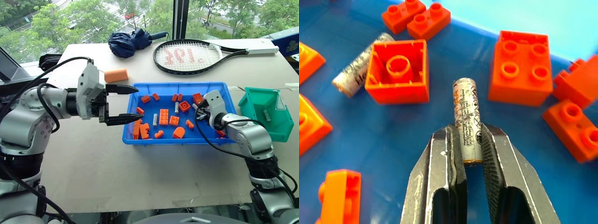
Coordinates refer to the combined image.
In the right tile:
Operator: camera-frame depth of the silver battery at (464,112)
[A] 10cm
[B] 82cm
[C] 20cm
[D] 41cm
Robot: [A] 10cm
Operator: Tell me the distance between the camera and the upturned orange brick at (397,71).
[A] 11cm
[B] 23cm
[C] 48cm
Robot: [A] 11cm
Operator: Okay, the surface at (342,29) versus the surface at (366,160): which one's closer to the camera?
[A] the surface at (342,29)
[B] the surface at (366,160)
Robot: [B] the surface at (366,160)
